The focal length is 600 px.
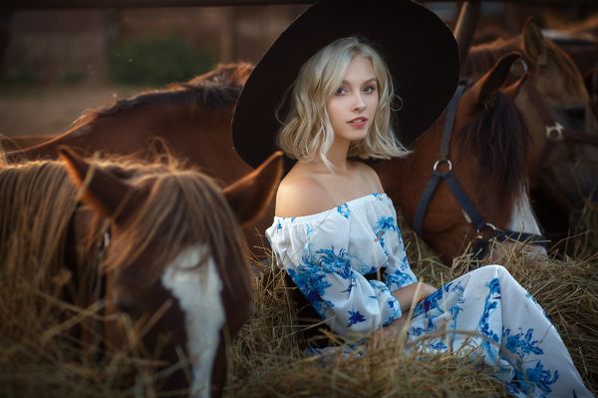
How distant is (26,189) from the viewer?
1.54 m

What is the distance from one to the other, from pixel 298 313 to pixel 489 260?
3.13ft

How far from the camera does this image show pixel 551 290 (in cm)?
247

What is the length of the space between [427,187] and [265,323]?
3.82 ft

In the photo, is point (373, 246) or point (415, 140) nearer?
point (373, 246)

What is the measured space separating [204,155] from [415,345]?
154 cm

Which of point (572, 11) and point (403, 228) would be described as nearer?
point (403, 228)

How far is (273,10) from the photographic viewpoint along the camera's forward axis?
12.0 m

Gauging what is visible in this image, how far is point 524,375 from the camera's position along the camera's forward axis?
1.94 meters

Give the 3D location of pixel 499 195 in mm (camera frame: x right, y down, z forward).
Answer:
(923, -18, 2738)

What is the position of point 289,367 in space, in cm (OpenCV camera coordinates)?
(-3, 54, 191)

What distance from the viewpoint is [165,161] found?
2.86m

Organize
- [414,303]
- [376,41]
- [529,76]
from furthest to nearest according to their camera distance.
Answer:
[529,76], [376,41], [414,303]

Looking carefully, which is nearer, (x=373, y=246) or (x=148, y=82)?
(x=373, y=246)

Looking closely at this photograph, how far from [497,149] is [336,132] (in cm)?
101

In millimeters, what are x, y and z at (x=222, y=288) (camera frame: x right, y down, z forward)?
(-163, 192, 1275)

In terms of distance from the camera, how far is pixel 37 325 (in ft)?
4.44

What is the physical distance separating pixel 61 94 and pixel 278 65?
34.6 feet

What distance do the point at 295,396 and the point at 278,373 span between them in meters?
0.12

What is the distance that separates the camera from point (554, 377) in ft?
6.30

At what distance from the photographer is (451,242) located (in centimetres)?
292

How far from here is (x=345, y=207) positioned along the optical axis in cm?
203

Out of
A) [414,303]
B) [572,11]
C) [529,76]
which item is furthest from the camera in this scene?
[572,11]
